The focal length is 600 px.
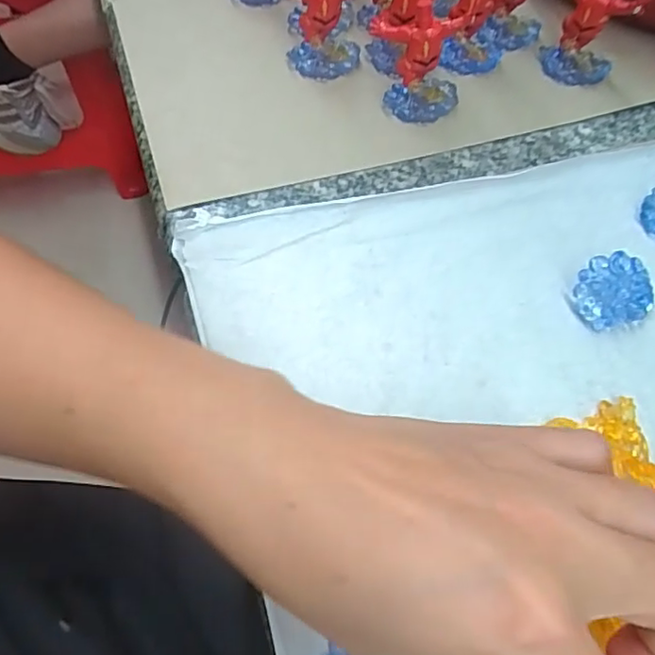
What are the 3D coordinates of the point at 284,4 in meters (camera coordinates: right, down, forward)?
(-0.025, -0.189, 0.350)

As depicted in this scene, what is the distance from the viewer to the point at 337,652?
18.5cm

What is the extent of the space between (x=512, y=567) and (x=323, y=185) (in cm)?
19.7

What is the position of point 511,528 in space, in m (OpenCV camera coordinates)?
(0.043, 0.047, 0.139)

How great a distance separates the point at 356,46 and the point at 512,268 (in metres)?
0.155

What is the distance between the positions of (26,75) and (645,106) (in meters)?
0.931

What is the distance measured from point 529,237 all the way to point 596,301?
1.72 inches

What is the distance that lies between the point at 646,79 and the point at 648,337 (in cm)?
16.9

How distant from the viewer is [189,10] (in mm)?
357

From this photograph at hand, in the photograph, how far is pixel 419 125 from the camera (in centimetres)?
30.6

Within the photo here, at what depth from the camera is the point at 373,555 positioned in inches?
5.34

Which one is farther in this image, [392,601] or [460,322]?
[460,322]

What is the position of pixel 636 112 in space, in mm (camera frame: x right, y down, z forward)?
(163, -113, 315)

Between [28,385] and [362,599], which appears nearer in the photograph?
[362,599]

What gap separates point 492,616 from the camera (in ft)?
0.419

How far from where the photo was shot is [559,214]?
281 mm

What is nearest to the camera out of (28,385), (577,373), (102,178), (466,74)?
(28,385)

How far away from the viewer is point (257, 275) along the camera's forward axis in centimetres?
25.6

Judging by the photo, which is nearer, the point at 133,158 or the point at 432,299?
the point at 432,299

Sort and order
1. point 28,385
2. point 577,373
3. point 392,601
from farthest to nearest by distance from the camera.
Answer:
point 577,373, point 28,385, point 392,601

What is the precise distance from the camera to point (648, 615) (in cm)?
14.3

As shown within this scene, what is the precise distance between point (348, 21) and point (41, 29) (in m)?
0.793

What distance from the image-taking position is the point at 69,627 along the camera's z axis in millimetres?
264
